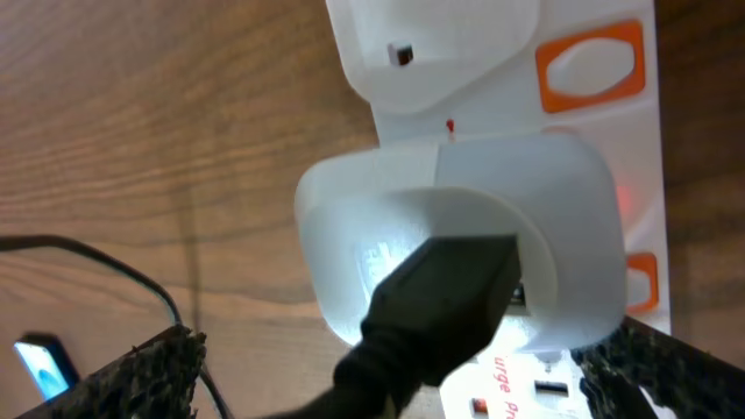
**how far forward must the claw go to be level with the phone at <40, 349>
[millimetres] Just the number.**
170

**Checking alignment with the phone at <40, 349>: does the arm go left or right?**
left

